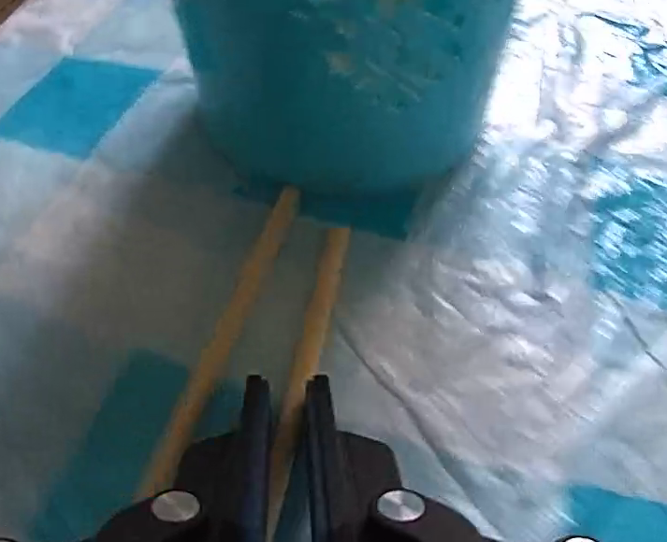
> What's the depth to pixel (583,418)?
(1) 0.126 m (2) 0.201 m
1
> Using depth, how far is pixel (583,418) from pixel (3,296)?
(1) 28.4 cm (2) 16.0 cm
2
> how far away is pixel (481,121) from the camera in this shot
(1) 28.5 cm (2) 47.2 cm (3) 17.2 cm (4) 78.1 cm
3
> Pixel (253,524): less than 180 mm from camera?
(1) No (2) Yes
2
